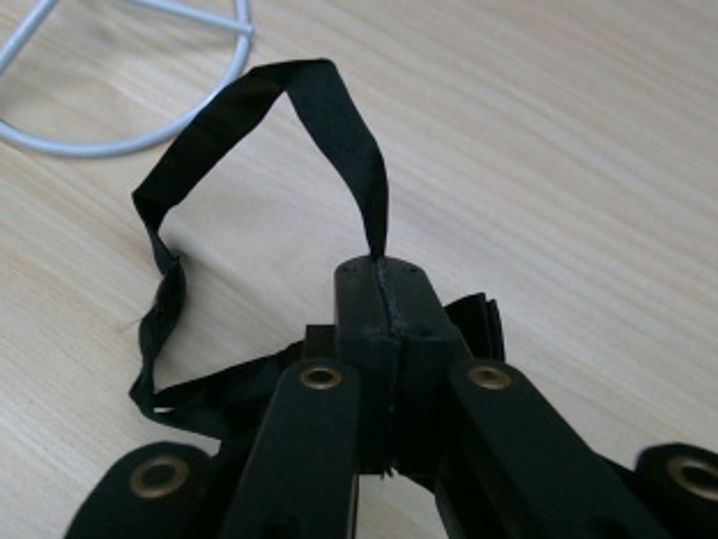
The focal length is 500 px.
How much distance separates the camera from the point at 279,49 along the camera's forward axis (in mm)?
231

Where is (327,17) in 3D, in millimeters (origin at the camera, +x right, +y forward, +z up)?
(-15, 239, 122)

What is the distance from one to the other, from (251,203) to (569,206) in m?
0.14

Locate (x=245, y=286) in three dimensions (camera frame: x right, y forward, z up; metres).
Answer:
(-0.045, 0.196, -0.007)

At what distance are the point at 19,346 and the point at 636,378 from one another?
0.24m

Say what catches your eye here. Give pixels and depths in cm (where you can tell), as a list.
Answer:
- black fabric strap [247, 118]
- rack [90, 70]: 21.6 cm

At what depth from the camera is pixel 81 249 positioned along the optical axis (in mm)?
192

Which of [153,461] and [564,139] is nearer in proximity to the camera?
[153,461]

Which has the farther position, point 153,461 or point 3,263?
point 3,263

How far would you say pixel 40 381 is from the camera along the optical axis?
0.580ft

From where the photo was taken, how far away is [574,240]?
22.0 centimetres

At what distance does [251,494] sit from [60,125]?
212 mm

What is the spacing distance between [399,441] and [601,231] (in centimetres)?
17.7

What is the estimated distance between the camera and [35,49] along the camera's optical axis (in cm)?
21.5

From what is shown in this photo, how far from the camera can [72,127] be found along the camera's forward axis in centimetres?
20.7

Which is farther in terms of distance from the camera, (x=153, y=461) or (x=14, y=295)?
(x=14, y=295)

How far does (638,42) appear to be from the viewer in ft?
0.84

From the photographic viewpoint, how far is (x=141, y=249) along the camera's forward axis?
0.20 meters
